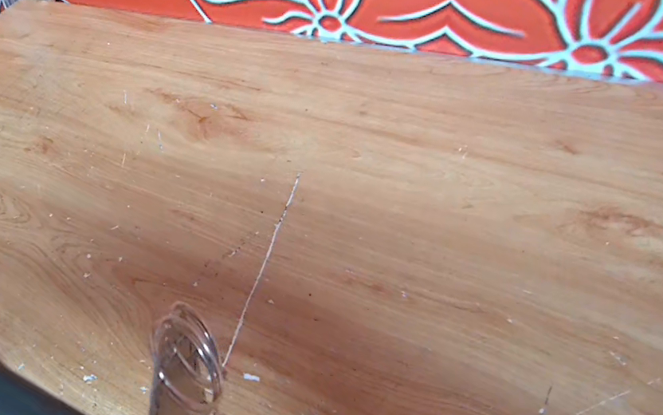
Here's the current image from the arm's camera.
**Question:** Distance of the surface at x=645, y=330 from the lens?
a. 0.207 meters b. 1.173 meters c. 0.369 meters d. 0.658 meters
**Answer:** c

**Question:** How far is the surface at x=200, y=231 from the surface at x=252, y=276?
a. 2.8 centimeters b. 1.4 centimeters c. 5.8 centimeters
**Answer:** c

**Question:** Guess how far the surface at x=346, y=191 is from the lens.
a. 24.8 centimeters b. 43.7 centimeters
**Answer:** b

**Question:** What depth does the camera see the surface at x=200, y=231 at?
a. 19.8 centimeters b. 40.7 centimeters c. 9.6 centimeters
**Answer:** b

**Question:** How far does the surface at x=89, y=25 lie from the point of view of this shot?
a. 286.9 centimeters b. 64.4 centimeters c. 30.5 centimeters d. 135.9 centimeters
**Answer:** b

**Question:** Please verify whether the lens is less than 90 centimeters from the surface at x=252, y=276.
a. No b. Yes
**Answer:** b

